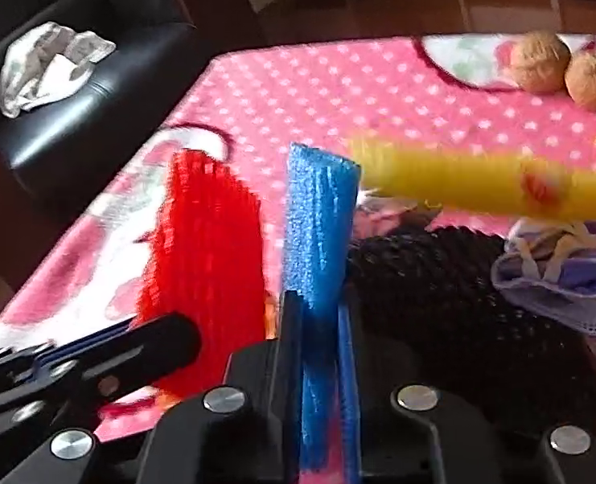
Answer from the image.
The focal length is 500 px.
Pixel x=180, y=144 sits 37.6 cm from the camera.
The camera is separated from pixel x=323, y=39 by 160.7 cm.
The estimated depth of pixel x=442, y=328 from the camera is 14.7 cm.
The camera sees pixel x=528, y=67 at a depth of 25.0 cm.
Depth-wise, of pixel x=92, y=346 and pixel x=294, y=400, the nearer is pixel x=294, y=400.
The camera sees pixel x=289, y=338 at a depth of 10.2 cm.
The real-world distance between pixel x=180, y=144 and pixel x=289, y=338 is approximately 30.4 cm.
